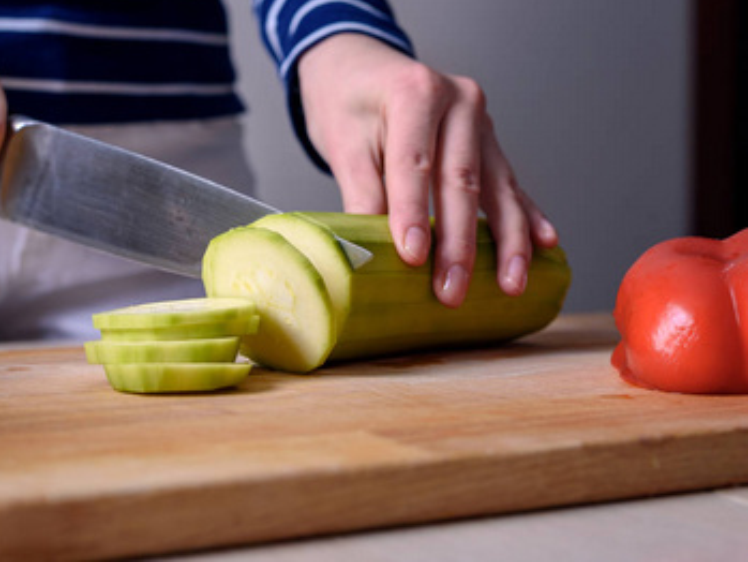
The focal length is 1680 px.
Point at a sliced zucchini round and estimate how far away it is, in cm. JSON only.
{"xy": [176, 314], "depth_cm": 68.1}
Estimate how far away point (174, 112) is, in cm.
90.3
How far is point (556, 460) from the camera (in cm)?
57.3
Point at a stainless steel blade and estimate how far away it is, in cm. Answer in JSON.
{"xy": [118, 198], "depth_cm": 76.9}
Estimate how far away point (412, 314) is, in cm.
76.8
